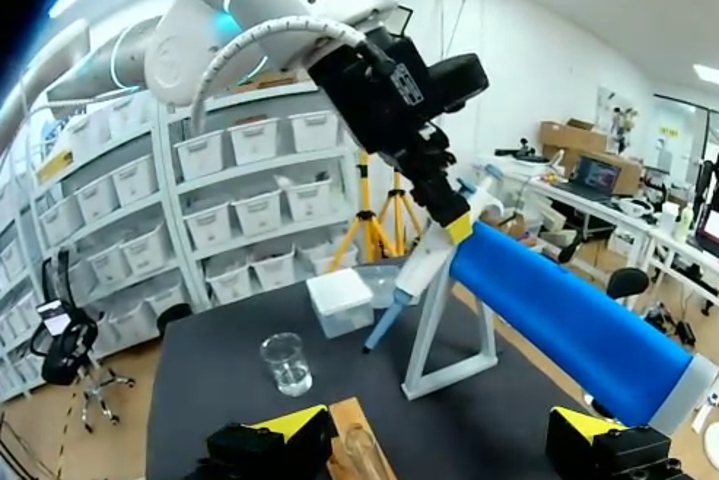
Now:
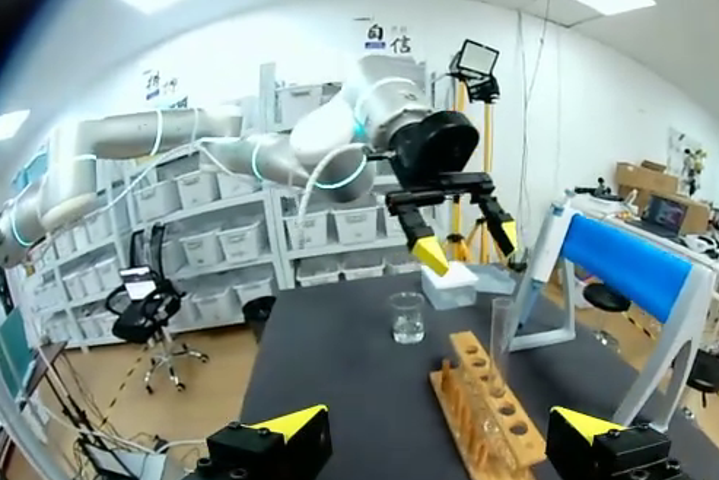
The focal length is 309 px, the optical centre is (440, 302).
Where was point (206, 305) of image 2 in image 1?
[123, 324]
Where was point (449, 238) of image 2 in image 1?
[359, 216]
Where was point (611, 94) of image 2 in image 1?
[538, 53]
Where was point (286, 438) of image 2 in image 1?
on the gripper
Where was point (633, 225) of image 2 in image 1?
[560, 188]
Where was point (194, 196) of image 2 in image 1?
[95, 209]
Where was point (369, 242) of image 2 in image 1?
[275, 231]
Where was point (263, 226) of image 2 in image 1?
[164, 230]
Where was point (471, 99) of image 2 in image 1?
hidden
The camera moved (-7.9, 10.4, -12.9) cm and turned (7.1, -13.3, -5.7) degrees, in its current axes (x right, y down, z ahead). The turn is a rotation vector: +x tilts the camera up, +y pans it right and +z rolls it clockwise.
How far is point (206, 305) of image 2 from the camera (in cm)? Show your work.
In image 1: (123, 324)
Lens distortion: too large to triangulate
Estimated depth ≈ 170.2 cm
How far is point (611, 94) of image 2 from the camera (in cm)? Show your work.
In image 1: (538, 53)
Lens distortion: too large to triangulate
Estimated depth ≈ 240.1 cm
